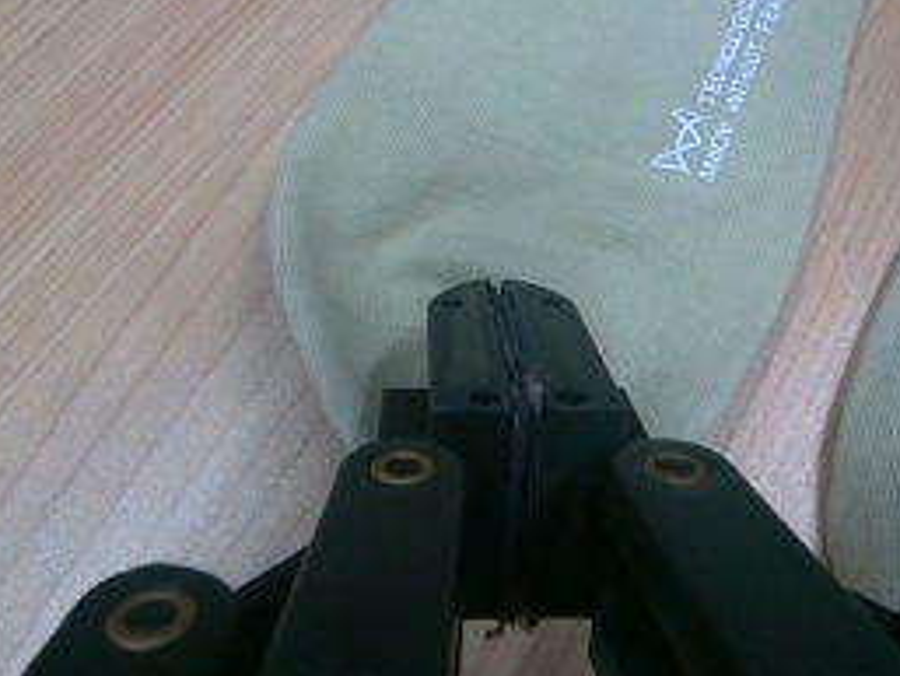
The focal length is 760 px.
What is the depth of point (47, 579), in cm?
10.8
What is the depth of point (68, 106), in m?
0.139
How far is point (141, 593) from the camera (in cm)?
5.9
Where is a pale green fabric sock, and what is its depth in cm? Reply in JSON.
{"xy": [565, 131], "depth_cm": 12.2}
